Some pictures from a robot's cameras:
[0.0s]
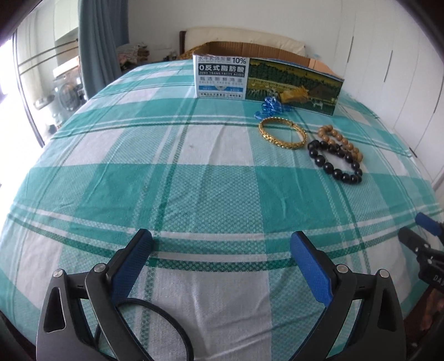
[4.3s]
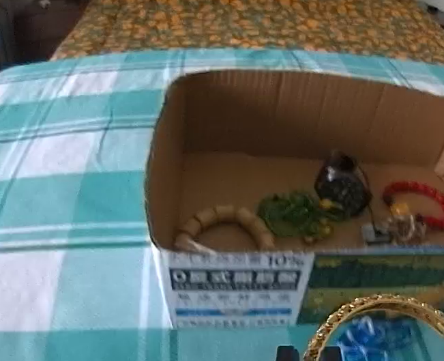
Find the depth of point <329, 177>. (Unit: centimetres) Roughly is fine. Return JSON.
{"value_cm": 35}

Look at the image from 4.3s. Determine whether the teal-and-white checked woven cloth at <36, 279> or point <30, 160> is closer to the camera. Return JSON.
{"value": "teal-and-white checked woven cloth at <36, 279>"}

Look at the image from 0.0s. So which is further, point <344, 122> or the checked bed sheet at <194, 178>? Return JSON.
{"value": "point <344, 122>"}

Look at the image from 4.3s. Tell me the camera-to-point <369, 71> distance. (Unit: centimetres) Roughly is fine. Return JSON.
{"value_cm": 63}

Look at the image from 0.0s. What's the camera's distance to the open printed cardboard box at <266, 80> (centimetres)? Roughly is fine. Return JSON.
{"value_cm": 24}

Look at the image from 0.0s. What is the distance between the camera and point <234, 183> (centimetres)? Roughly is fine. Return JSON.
{"value_cm": 15}

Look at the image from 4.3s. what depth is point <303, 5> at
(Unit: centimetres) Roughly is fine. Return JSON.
{"value_cm": 184}

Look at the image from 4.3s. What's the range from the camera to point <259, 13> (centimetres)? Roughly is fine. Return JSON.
{"value_cm": 176}

